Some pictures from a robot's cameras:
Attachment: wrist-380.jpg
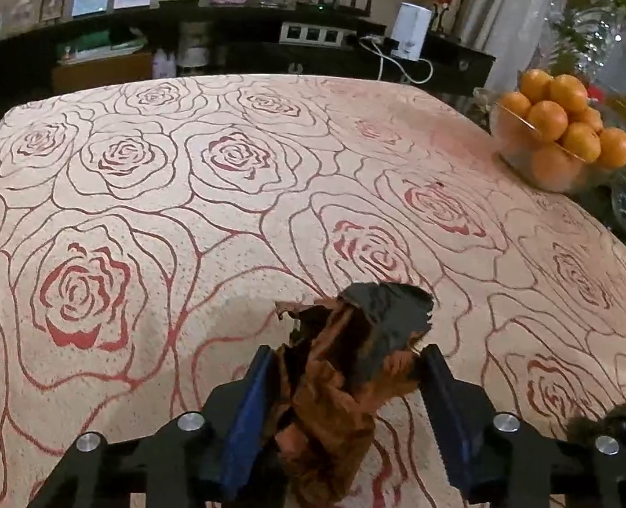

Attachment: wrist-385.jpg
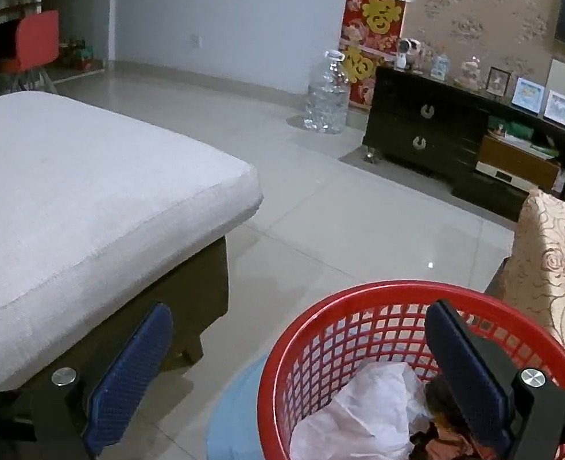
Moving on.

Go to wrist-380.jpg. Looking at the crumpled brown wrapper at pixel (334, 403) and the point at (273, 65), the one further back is the point at (273, 65).
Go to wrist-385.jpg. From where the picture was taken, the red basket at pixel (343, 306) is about 0.24 metres away.
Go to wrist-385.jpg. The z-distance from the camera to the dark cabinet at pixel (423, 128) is 1.34 metres.
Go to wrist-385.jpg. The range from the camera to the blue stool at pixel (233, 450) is 0.29 metres.
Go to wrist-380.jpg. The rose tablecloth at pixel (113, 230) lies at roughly 0.20 metres from the camera.
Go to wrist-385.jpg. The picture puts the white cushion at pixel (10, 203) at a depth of 0.32 metres.
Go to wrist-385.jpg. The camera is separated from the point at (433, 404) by 0.23 metres.
